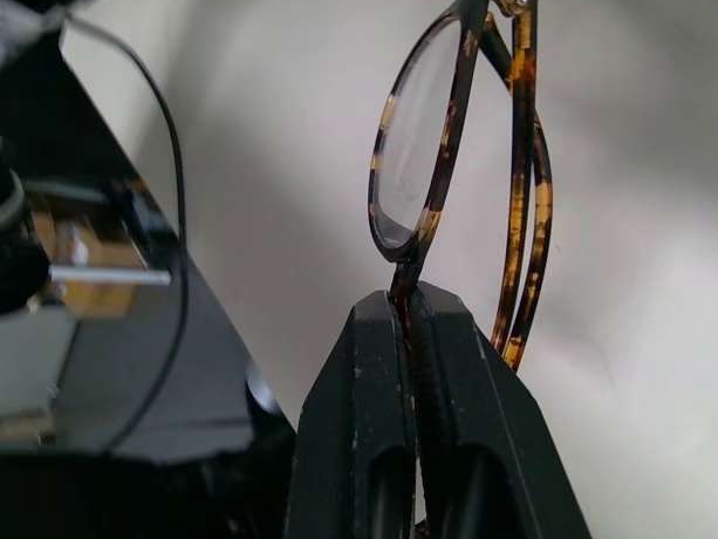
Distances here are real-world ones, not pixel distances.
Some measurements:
The spot at pixel (206, 16) and the spot at pixel (433, 299) sit about 338 millimeters from each other.
Looking through the camera, the spot at pixel (293, 222) is about 262 millimeters away.
The estimated depth of the spot at pixel (444, 166) from the camera is 88 millimeters.
The spot at pixel (284, 125) has a depth from the camera of 273 millimeters.
